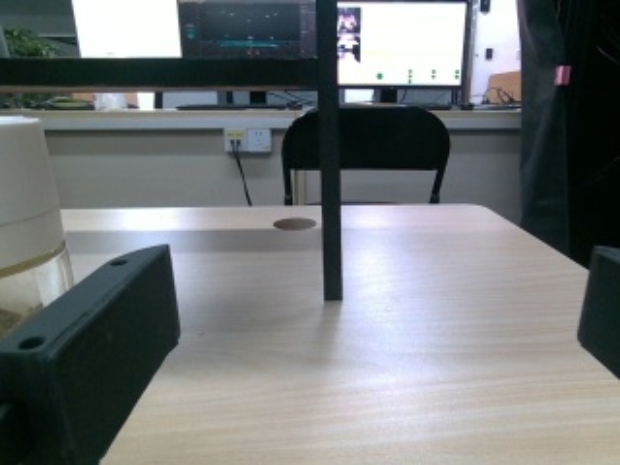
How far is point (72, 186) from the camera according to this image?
1570mm

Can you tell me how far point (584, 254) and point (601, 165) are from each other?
0.267 metres

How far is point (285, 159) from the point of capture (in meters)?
0.997

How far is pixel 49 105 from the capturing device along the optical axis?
1.677 metres

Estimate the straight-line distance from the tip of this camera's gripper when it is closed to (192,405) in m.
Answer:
0.107

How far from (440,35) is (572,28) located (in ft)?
2.077

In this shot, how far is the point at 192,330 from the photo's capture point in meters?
0.233

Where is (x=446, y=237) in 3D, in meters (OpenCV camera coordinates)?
(0.129, 0.005, 0.389)

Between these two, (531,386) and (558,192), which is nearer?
(531,386)

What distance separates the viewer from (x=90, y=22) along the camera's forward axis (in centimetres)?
377.2

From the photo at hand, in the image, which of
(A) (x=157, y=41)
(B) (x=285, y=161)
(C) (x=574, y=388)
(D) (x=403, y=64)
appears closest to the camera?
(C) (x=574, y=388)

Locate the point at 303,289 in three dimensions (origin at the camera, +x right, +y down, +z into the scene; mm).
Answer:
(-4, 38, 283)

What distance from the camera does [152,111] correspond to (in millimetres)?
1509

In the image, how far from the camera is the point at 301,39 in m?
1.748

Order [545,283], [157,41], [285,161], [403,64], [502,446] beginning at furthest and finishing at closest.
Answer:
[157,41] > [403,64] > [285,161] > [545,283] > [502,446]

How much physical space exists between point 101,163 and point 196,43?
0.634 metres

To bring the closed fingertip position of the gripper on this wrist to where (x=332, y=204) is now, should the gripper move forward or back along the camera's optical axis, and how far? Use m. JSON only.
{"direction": "forward", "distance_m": 0.110}

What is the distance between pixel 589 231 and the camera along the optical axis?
1192 millimetres

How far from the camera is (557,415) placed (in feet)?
0.507

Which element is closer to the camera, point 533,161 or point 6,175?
point 6,175

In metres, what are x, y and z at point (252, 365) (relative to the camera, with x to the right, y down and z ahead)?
(-0.026, 0.061, 0.197)

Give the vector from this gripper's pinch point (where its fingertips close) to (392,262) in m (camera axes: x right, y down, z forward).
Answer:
(0.048, 0.017, 0.214)

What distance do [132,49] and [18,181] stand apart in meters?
4.120

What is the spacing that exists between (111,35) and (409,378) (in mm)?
4347

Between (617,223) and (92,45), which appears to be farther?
(92,45)

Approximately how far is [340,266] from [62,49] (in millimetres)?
4712

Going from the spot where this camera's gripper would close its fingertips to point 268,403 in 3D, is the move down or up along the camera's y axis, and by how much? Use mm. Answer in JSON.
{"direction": "down", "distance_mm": 62}
